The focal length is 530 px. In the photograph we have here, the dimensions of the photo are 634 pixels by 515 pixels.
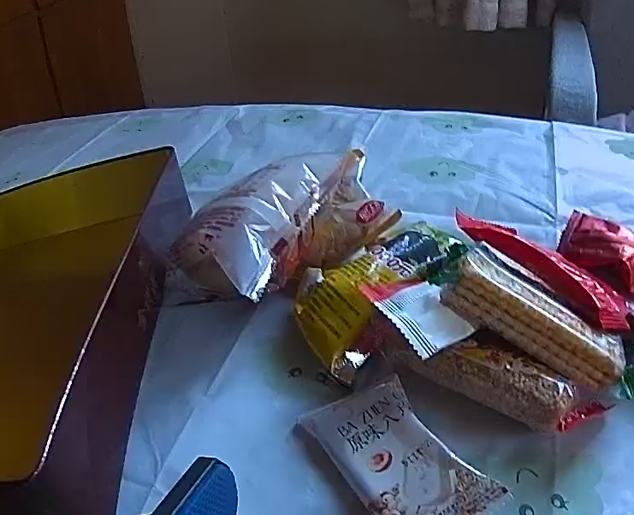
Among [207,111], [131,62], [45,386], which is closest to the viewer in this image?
[45,386]

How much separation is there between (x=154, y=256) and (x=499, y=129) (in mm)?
331

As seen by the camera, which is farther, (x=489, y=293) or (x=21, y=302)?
(x=21, y=302)

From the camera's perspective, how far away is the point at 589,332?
0.214m

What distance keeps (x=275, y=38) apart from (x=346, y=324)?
4.790 ft

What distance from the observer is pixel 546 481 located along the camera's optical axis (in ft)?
0.615

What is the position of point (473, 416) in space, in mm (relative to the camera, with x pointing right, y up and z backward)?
(70, -72, -223)

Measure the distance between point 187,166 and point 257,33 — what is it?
1224mm

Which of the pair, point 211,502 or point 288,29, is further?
point 288,29

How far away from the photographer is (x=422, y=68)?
1383mm

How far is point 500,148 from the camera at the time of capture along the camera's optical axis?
1.422 ft

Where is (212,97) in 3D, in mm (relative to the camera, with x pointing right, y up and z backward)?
(-380, 548, -1753)

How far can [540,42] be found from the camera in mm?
1189

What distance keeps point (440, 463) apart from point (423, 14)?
1.108m

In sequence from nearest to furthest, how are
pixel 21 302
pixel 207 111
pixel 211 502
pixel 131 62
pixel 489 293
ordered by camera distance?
pixel 211 502, pixel 489 293, pixel 21 302, pixel 207 111, pixel 131 62

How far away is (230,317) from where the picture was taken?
0.987ft

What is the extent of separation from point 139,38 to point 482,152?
169.5 centimetres

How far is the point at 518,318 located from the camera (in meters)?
0.218

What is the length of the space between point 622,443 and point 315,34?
1.476 metres

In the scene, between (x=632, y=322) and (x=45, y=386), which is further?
(x=45, y=386)

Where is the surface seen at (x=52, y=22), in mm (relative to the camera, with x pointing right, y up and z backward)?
(-878, 736, -1400)

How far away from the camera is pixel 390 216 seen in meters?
0.300

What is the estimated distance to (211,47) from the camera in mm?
1640
